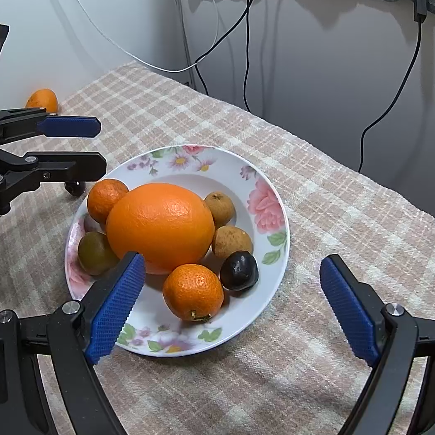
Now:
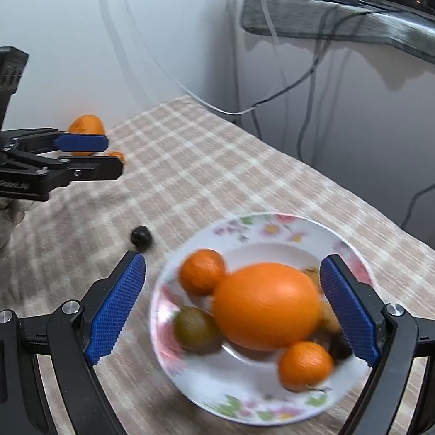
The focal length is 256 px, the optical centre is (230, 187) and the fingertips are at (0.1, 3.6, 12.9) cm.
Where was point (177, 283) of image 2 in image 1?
[88, 214]
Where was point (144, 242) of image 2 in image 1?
[77, 188]
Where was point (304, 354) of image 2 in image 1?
[186, 275]
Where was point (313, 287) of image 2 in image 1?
[205, 208]
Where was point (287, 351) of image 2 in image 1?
[172, 272]
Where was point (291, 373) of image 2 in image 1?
[172, 295]
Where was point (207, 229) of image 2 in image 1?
[121, 166]
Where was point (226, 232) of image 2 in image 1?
[138, 166]
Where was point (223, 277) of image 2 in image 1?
[117, 200]
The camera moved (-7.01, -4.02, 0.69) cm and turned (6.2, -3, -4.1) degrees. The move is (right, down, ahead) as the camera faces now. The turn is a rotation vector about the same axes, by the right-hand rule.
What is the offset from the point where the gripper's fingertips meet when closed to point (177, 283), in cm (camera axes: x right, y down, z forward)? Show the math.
Match in image 1: (88, 214)
Lens distortion: too large to triangulate
Depth by eye ≈ 19.7 cm
Right of the camera ≈ -4.4 cm
Down from the camera ≈ 7.9 cm
Offset = (right, down, depth) - fingertips = (-4.4, 7.9, 19.7) - (0.1, 3.6, 12.9) = (-4.5, 4.3, 6.8) cm
Between the fingers? no
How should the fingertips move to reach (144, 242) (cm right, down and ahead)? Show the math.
Match in image 1: (77, 188)
Lens distortion: too large to triangulate
Depth by eye ≈ 24.5 cm
Right of the camera ≈ -8.7 cm
Down from the camera ≈ 5.5 cm
Offset = (right, down, depth) - fingertips = (-8.7, 5.5, 24.5) - (0.1, 3.6, 12.9) = (-8.8, 1.9, 11.6) cm
Between the fingers? no
